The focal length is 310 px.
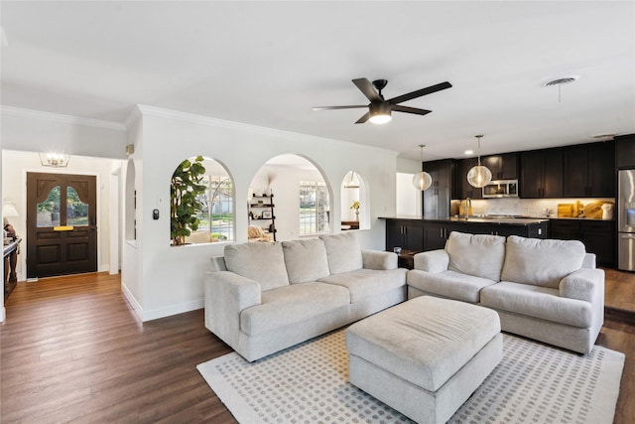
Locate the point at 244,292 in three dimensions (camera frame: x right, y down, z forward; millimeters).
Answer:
(-636, 701, 2711)

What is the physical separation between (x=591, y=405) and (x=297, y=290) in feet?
7.73

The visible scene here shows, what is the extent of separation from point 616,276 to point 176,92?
24.0 ft

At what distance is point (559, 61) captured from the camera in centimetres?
259

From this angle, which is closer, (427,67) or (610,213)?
(427,67)

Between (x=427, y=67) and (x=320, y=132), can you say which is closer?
(x=427, y=67)

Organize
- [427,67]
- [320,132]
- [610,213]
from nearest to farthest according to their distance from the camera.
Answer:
[427,67] → [320,132] → [610,213]

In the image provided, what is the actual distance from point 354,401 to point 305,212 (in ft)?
26.7

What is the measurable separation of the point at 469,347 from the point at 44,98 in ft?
15.1

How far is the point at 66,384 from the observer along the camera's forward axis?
238cm

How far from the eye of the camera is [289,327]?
2820 mm

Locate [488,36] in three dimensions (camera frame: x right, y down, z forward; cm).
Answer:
(121, -124, 219)

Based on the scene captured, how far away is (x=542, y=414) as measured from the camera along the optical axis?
1.98 meters

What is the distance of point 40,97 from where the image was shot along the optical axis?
10.7ft

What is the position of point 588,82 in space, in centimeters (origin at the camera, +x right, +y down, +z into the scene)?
(266, -126, 304)

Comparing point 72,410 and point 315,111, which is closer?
point 72,410

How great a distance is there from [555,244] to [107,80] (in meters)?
4.88

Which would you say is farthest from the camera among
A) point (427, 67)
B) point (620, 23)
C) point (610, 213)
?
point (610, 213)

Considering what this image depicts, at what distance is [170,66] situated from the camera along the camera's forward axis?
2.60 metres

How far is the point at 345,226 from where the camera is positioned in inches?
380

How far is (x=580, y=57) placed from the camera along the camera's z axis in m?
2.51

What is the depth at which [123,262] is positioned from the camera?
495 centimetres

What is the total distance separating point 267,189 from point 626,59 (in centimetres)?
791
